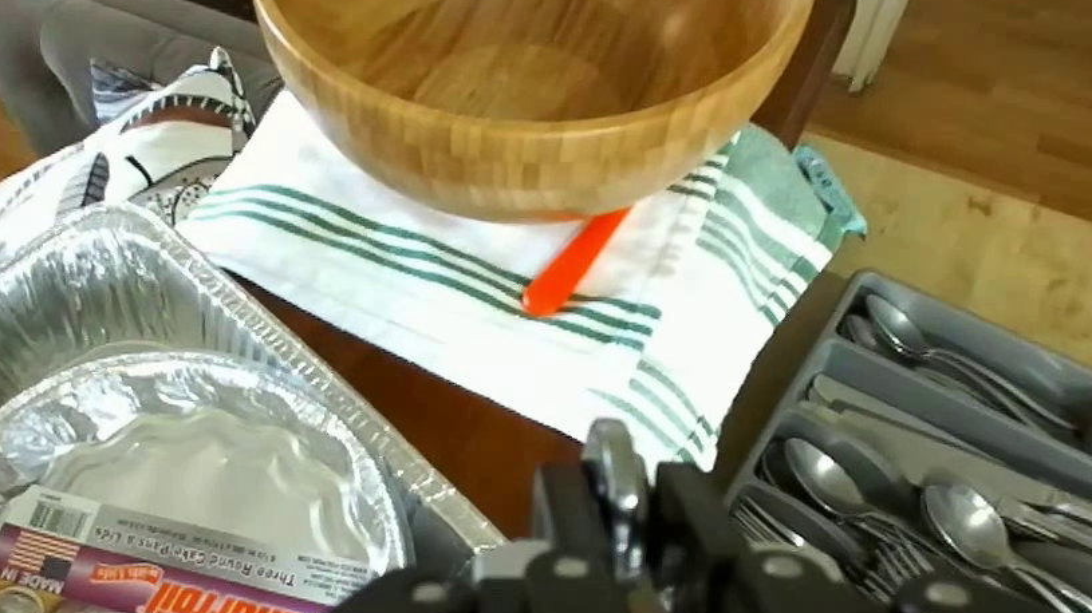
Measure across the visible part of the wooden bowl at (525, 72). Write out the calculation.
Actual span: about 22.4 cm
Opposite edges: (284, 78), (776, 78)
Span in pixels = 776 - 284 = 492 px
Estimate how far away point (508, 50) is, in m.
0.605
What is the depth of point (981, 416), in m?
0.631
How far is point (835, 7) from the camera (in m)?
0.661
